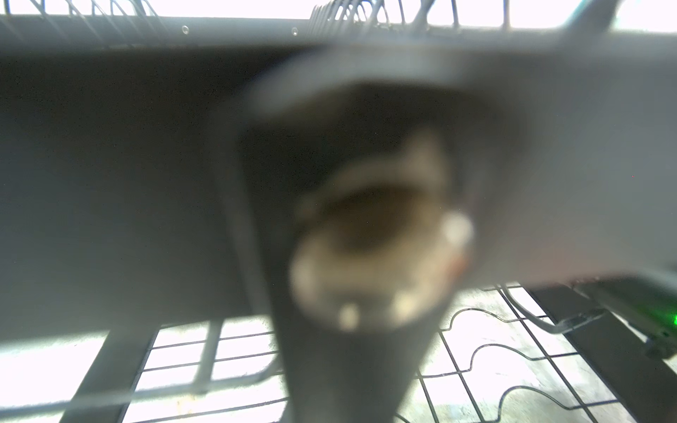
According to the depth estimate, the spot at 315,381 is seven centimetres from the camera.
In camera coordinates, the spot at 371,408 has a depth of eight centimetres.
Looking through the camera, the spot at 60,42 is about four centimetres away.
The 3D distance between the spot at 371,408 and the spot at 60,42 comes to eleven centimetres.
